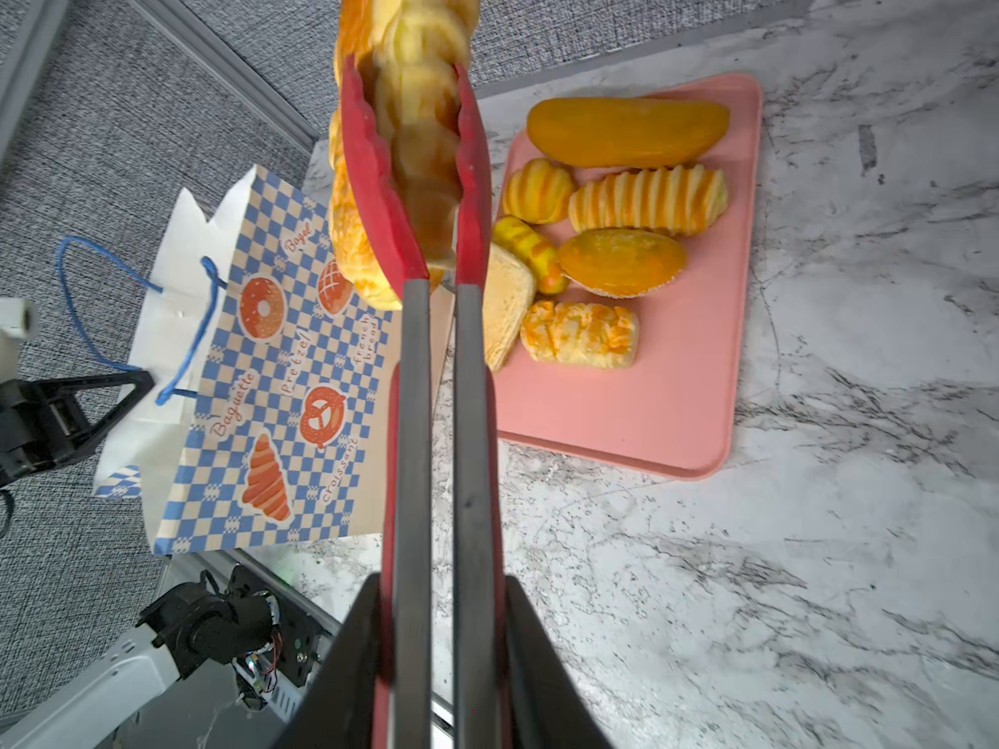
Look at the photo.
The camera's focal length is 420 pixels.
Work out the camera-relative left/right, up/down and forward/back move that takes the pink tray at (647, 417) to the spot where the ridged pastry at (568, 334) is. Answer: Left: 7.0 centimeters, then up: 7.4 centimeters, then forward: 1.4 centimeters.
Is the 4.4 centimeters finger gap too small to fit the ridged pastry? (yes/no) Answer: Yes.
